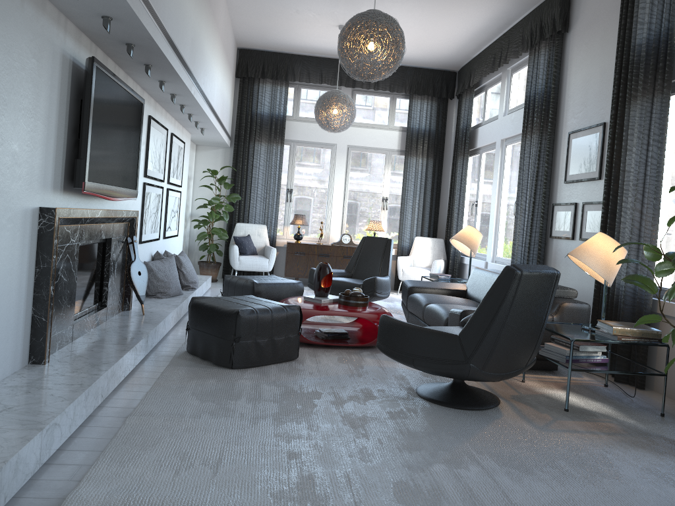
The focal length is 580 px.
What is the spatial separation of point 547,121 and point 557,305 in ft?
7.60

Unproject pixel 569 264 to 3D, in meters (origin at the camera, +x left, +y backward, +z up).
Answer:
(-2.04, -5.13, -0.31)

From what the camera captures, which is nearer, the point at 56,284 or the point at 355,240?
the point at 56,284

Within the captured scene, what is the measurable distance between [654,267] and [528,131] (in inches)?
95.4

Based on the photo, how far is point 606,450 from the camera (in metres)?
2.68

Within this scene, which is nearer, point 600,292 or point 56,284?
point 56,284

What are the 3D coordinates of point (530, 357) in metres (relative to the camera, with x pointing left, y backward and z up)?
(-1.04, -3.16, -0.69)

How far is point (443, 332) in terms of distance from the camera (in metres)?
3.05

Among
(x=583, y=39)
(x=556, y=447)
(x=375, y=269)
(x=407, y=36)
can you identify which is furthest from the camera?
(x=407, y=36)

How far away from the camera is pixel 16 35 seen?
244cm

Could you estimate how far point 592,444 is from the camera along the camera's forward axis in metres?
2.76

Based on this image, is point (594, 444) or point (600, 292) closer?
point (594, 444)

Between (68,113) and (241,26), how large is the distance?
4.67 m

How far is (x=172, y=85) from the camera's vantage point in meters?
4.45

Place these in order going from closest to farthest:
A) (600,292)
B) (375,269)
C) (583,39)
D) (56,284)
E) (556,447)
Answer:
(556,447), (56,284), (600,292), (583,39), (375,269)

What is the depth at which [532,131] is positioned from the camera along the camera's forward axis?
19.4 ft

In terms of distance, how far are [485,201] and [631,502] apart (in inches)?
220

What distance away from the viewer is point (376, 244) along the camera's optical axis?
644 cm

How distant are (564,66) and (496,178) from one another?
1789 millimetres

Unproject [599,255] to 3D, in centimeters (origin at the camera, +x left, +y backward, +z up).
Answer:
(-159, -355, -16)

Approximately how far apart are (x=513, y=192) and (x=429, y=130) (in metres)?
2.32

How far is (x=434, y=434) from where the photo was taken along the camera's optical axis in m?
2.73

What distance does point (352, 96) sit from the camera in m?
8.60
